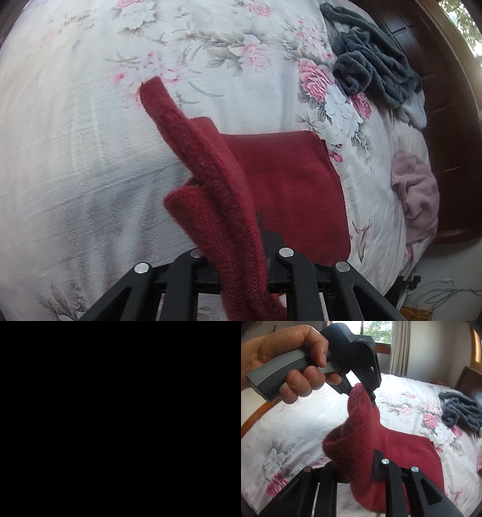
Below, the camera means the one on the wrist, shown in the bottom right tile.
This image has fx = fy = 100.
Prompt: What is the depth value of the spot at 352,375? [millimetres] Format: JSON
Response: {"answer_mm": 1067}

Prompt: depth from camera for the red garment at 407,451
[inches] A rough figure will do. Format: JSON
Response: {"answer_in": 13}

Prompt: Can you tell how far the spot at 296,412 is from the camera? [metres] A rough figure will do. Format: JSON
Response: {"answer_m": 0.49}

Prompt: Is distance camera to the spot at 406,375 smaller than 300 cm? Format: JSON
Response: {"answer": true}

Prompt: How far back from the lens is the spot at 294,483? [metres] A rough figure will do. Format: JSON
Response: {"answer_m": 0.04}

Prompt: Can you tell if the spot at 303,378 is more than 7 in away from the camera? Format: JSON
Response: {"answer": false}

